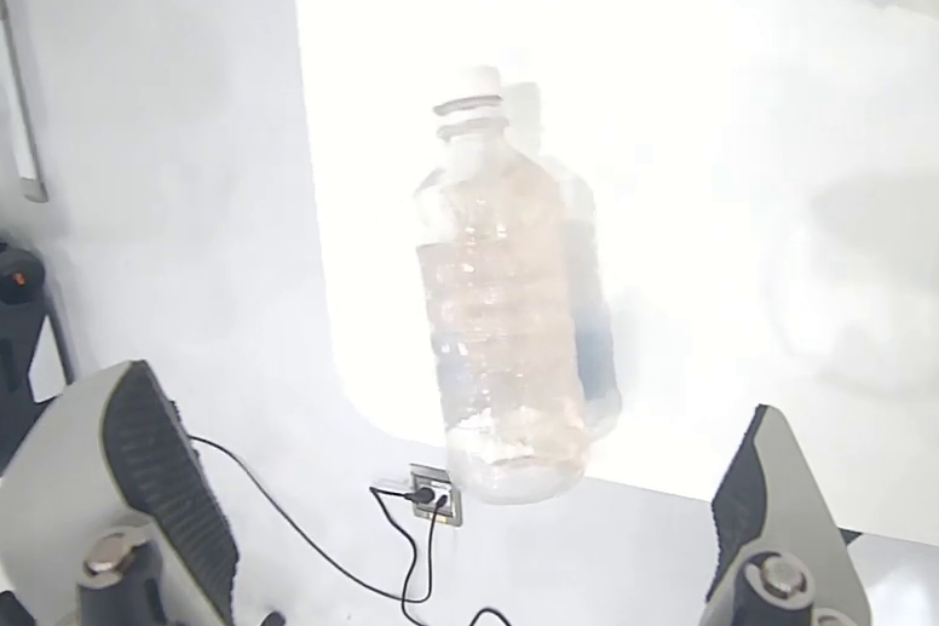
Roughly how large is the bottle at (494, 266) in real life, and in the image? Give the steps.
True span ≈ 18.6 cm
Edges: (473, 69), (521, 501)
Span in the image = √((521 - 473)² + (501 - 69)²) = 435 px
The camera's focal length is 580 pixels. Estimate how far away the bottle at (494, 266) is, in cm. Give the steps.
Distance = focal length × true span / span in the image = 580 × 18.6 / 435 = 24.8 cm
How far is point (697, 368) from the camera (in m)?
0.257
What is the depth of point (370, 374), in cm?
34.7
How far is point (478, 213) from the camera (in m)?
0.240
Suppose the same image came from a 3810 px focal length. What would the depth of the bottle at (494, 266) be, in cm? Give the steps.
Distance = focal length × true span / span in the image = 3810 × 18.6 / 435 = 162.9 cm
